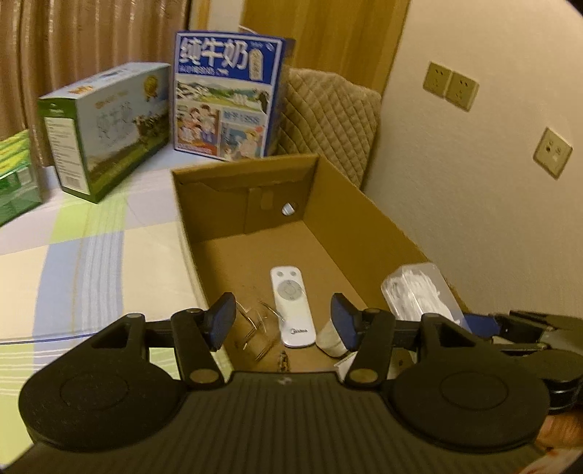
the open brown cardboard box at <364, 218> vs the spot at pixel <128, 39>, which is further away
the spot at pixel <128, 39>

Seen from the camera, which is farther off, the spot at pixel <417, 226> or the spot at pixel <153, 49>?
the spot at pixel <153, 49>

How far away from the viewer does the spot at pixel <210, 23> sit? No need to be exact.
about 66cm

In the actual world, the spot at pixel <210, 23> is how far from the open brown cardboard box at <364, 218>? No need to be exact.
about 81cm

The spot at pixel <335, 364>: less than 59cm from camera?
yes

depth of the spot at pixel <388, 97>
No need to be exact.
about 77cm

